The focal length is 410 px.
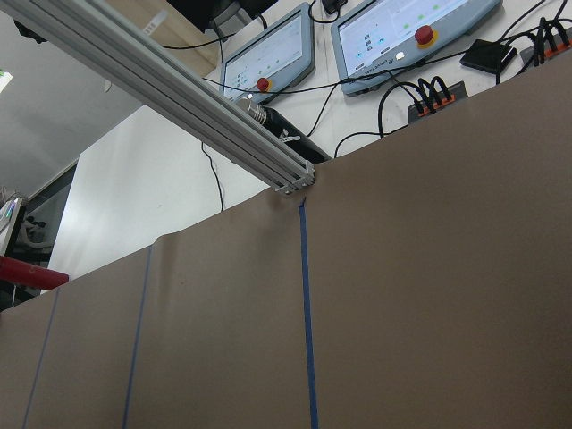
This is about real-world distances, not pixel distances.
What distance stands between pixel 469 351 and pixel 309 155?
0.39 meters

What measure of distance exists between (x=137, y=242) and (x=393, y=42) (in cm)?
81.0

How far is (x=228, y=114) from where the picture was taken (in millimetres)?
503

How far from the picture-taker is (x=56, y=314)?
1036 mm

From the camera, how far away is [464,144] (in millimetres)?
501

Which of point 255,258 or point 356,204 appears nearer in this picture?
point 356,204

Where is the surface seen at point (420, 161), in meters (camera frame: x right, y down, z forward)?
(0.171, -0.067, 0.531)

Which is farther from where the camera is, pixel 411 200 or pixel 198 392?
pixel 198 392

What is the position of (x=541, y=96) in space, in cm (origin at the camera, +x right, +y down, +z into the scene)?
(28.5, -13.0, 46.2)

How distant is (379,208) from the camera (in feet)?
1.78

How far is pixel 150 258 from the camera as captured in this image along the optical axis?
2.790 ft

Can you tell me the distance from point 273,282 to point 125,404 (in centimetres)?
37.1

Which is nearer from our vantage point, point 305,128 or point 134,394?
point 134,394

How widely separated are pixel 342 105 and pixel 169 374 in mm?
582

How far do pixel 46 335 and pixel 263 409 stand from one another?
2.472ft

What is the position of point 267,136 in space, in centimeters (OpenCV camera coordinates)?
(-2.6, -10.4, 56.0)

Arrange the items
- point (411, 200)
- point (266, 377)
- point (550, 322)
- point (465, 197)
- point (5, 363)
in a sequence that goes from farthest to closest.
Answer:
point (5, 363) → point (266, 377) → point (411, 200) → point (465, 197) → point (550, 322)

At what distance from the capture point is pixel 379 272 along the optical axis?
0.51m

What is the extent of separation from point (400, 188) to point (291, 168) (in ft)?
0.52

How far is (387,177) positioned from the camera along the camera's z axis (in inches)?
21.81

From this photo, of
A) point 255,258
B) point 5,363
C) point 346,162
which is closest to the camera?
point 346,162

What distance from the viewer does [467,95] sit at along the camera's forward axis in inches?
25.30

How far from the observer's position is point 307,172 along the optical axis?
0.61m
